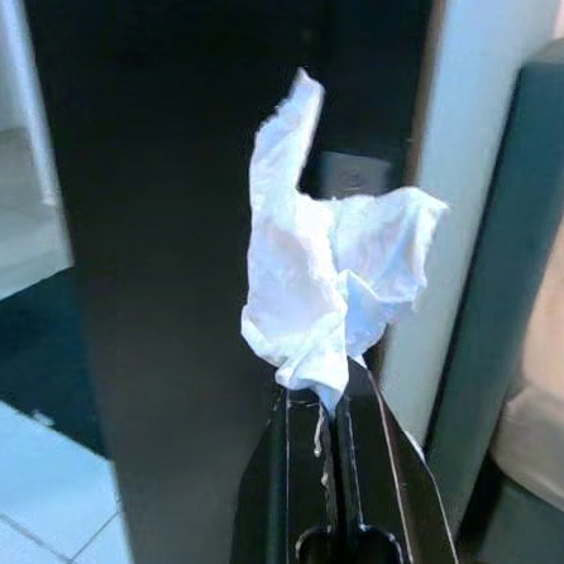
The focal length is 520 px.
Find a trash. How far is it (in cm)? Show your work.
Location: (335, 267)
Edge pixels: (250, 195), (400, 311)
Span in pixels = sqrt((400 - 250)**2 + (311 - 195)**2) = 190 px
Real span ~ 3.9 cm
Depth = focal length * real span / span in pixels = 520 * 3.9 / 190 = 10.7 cm
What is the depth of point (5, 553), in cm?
96.3
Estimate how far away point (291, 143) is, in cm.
10.7
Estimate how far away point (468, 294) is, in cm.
69.5
